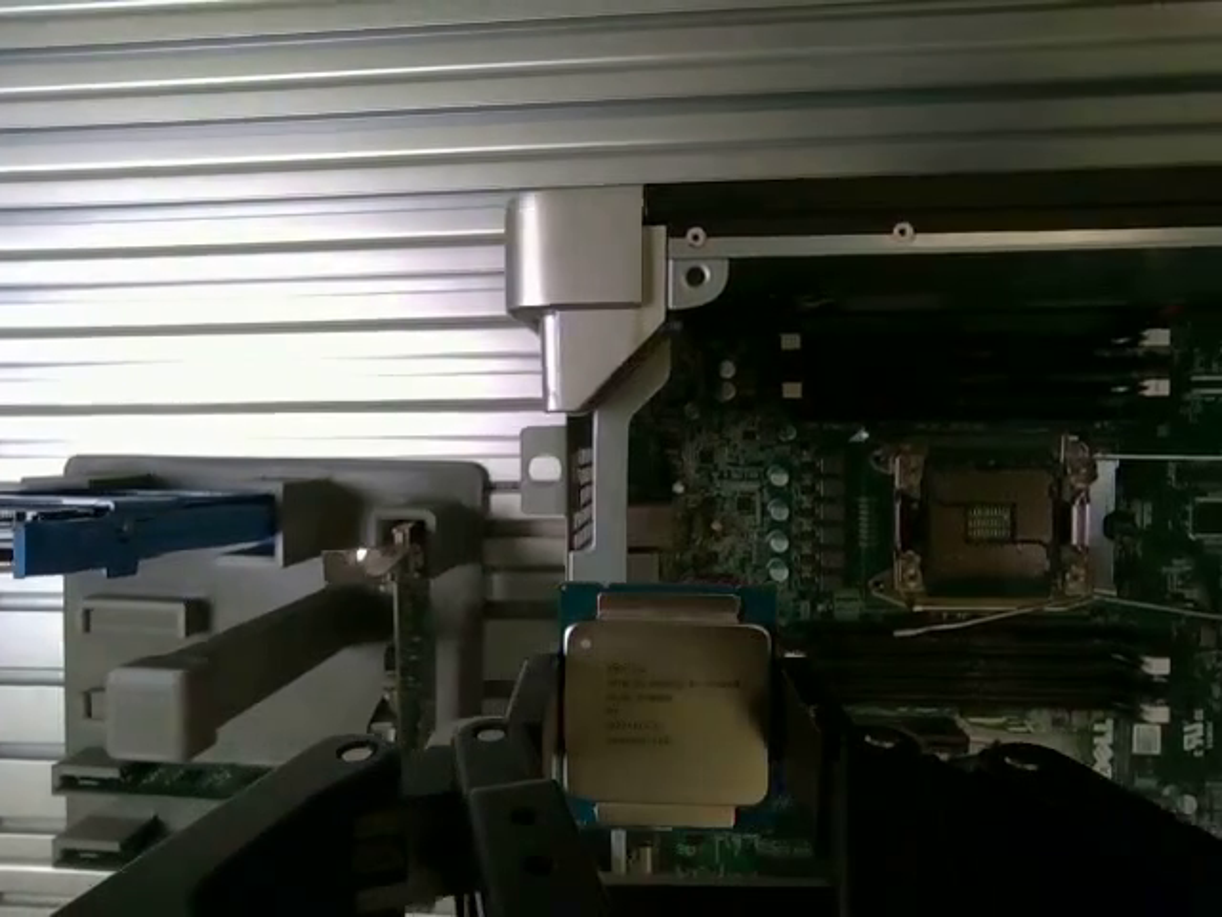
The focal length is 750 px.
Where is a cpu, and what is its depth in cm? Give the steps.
Location: (663, 711)
Endpoints: (665, 825), (670, 587)
Span in pixels = √((670 - 665)² + (825 - 587)²) = 238 px
Actual span ≈ 4.3 cm
Depth = focal length · actual span / span in pixels = 750 · 4.3 / 238 = 13.6 cm
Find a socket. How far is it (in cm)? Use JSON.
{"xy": [988, 526], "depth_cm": 32.3}
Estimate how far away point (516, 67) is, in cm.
35.8
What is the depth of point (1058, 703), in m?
0.325
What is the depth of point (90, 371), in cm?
38.1
